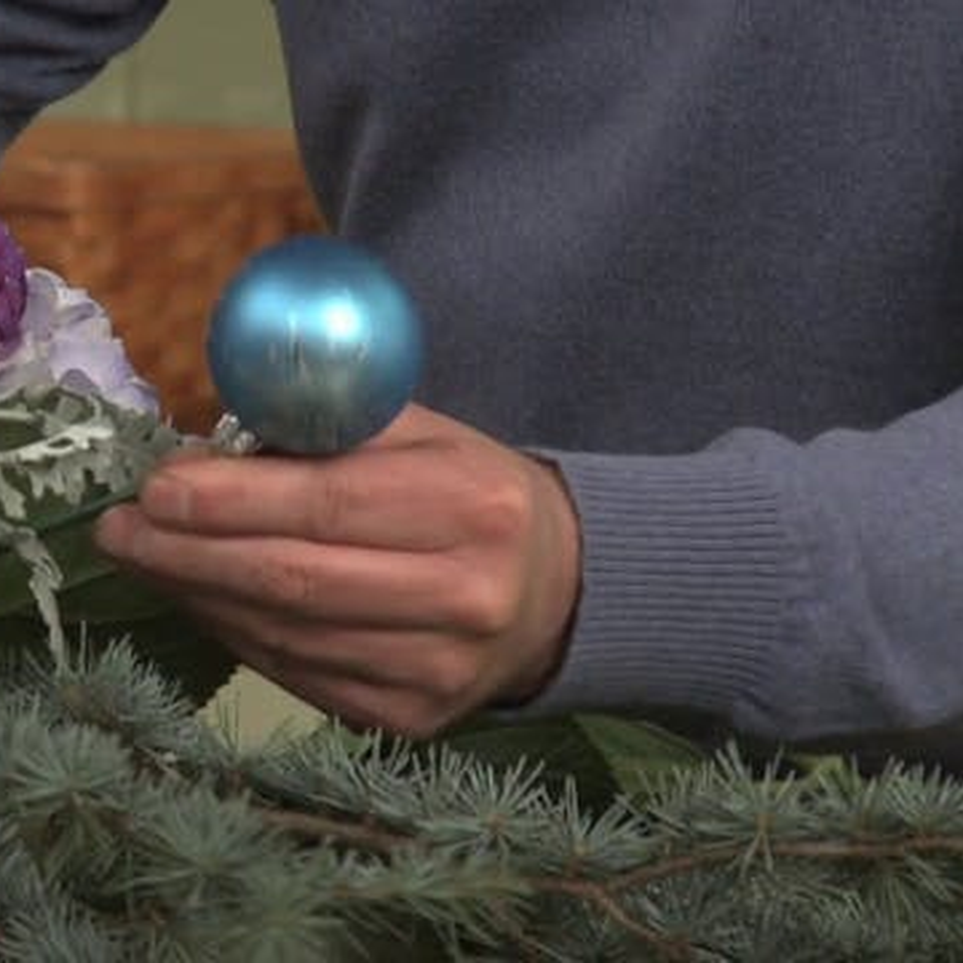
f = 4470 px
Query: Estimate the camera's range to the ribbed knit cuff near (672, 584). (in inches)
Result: 59.1 in
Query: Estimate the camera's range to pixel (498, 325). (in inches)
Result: 80.3 in
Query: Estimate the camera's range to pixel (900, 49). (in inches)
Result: 74.3 in
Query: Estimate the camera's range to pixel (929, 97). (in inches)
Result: 74.4 in
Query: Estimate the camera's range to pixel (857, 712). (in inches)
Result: 61.9 in
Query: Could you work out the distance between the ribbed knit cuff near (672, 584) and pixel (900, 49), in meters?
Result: 0.465 m
